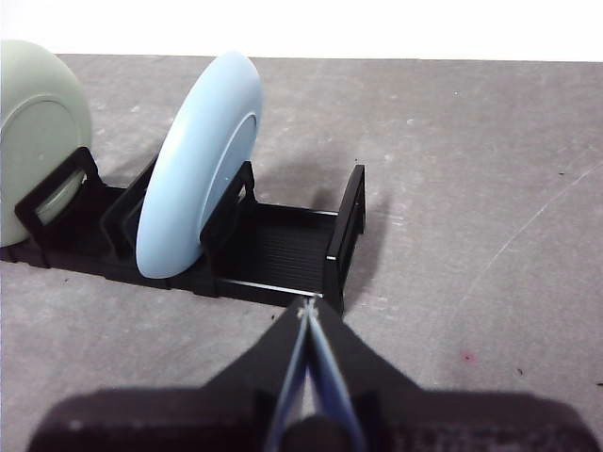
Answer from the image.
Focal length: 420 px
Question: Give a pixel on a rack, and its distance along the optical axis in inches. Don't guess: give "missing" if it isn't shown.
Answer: (272, 250), 16.5 inches

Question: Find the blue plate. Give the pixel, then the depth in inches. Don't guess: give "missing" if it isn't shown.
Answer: (197, 159), 10.8 inches

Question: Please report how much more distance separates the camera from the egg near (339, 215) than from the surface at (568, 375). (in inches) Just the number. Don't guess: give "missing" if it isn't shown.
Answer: missing

